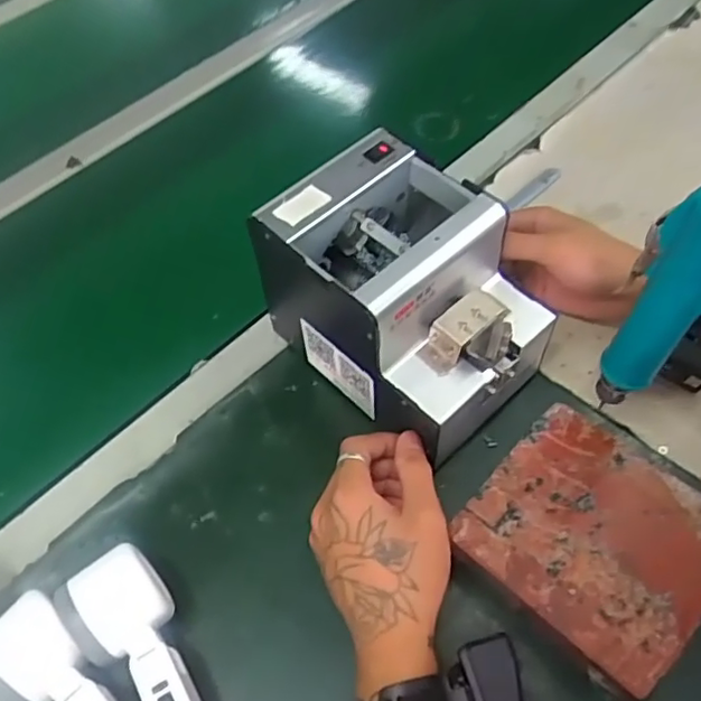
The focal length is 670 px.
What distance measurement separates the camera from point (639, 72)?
73.6cm

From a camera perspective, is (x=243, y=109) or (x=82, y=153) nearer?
(x=82, y=153)

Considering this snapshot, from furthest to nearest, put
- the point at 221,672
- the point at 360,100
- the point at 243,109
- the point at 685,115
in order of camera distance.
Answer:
the point at 360,100 > the point at 243,109 > the point at 685,115 > the point at 221,672

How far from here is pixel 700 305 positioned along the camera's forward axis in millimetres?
352

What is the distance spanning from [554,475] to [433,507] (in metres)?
0.09

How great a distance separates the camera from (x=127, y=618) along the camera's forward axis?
414 mm

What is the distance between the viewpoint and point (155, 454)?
0.51 metres

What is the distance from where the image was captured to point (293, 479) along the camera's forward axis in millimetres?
496

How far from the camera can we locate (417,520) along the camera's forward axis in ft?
1.32

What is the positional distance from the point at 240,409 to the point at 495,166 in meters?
0.35

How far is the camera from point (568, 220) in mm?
512

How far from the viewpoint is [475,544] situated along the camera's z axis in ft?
1.38

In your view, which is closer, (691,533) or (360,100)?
(691,533)

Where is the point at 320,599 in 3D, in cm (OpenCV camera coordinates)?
(-2.0, 16.8, 45.1)

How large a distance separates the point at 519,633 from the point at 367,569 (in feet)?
0.37

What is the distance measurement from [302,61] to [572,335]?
0.63m

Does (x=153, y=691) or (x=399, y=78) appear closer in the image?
(x=153, y=691)

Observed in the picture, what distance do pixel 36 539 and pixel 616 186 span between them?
0.58 m

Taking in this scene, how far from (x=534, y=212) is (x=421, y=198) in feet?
0.33

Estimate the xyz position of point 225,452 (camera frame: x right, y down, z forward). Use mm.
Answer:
(-94, 77, 502)

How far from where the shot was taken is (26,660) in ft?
1.30

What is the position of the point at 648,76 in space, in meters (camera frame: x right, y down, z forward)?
(0.328, -0.301, 0.733)

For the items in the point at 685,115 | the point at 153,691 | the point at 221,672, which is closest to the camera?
the point at 153,691
